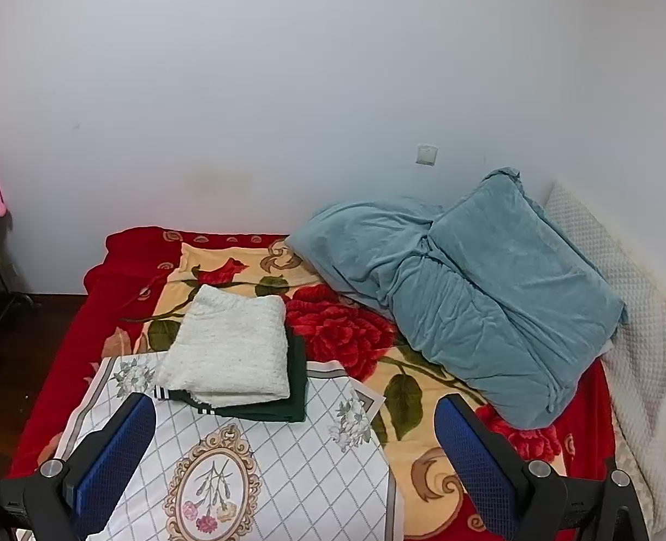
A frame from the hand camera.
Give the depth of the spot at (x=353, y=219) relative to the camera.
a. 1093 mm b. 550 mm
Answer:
a
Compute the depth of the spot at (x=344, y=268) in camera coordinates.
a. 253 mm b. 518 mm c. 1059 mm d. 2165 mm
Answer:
c
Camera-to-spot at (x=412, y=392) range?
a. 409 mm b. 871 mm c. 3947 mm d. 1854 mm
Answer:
b
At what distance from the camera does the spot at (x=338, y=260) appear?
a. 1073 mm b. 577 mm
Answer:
a
